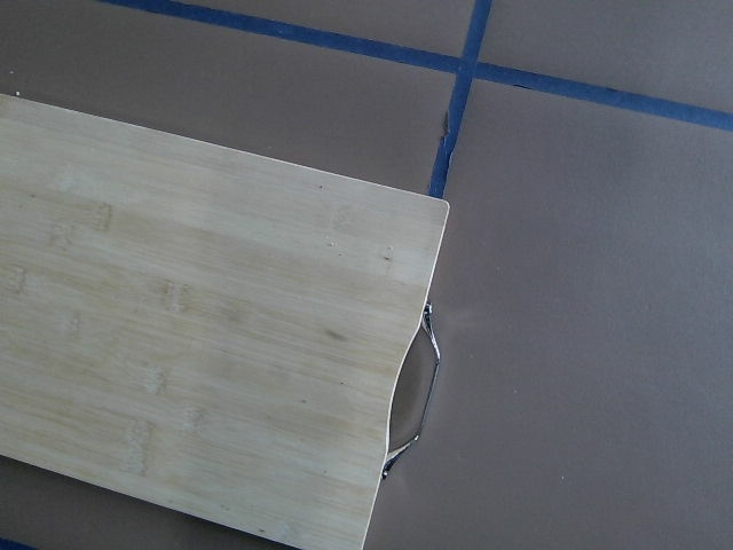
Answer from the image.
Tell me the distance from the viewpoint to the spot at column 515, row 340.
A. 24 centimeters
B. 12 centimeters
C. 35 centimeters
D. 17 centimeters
C.
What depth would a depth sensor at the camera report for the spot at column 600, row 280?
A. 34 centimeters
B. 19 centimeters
A.
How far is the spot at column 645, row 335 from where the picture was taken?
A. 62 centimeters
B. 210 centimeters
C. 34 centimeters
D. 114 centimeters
C.
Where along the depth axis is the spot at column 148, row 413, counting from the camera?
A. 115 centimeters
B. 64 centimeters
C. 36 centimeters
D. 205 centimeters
C.
